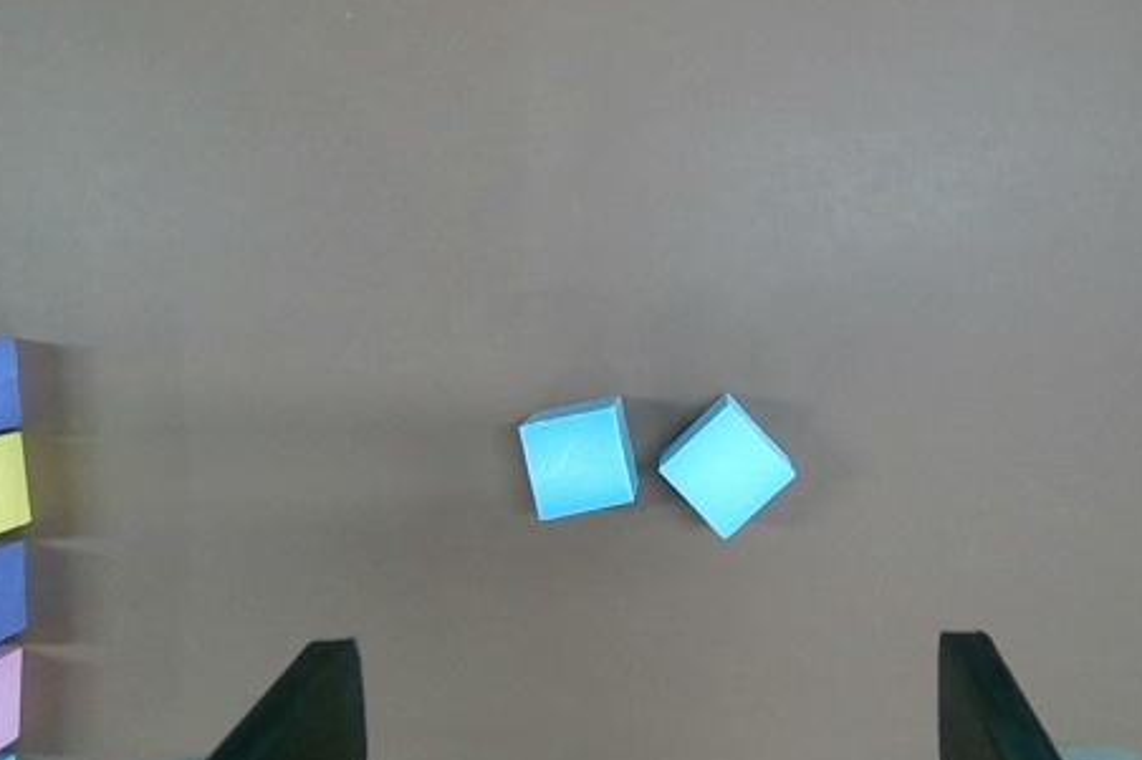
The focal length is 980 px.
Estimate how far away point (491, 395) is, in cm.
65.1
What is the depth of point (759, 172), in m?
0.646
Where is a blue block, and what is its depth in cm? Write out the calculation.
Location: (723, 463)
Edges: (690, 427), (761, 505)
Span in pixels = sqrt((761 - 690)^2 + (505 - 427)^2) = 105 px
Actual span: about 6.5 cm
Depth = focal length * actual span / span in pixels = 980 * 6.5 / 105 = 60.7 cm
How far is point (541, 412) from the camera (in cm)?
64.9
